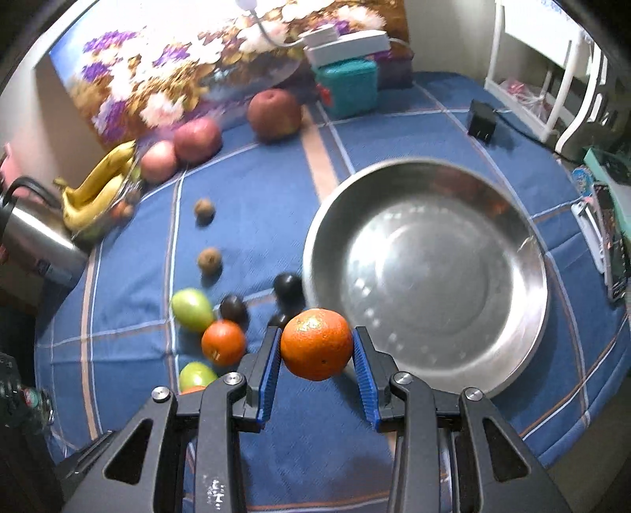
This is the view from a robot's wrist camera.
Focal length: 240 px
additional distance the spot at (x=479, y=342) beyond the spot at (x=458, y=412) ... 11 cm.
distance between the spot at (x=479, y=342) and the spot at (x=458, y=412) ... 15 cm.
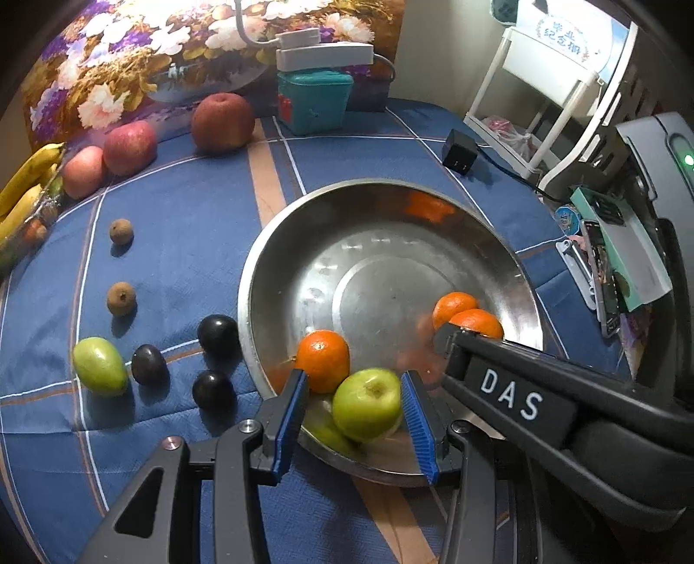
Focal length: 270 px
distance between the spot at (x=263, y=298) and the spot at (x=175, y=392) ... 9 cm.
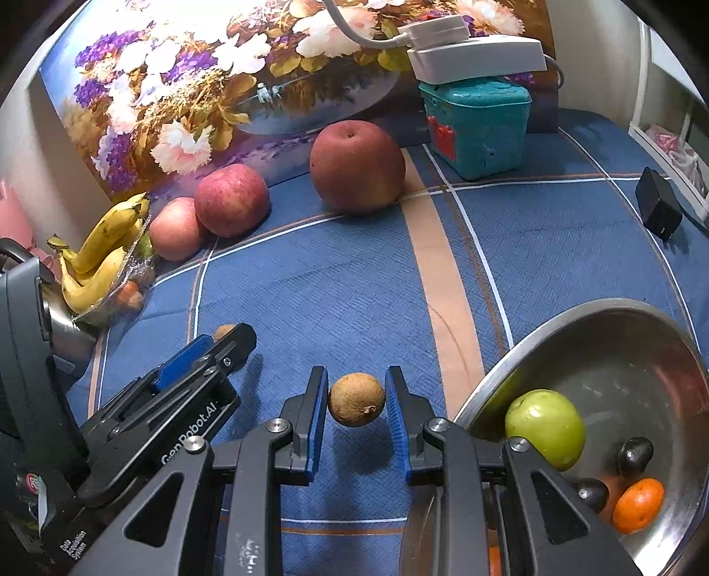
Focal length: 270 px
distance between the spot at (x=293, y=79) and the spot at (x=204, y=313) ... 24 cm.
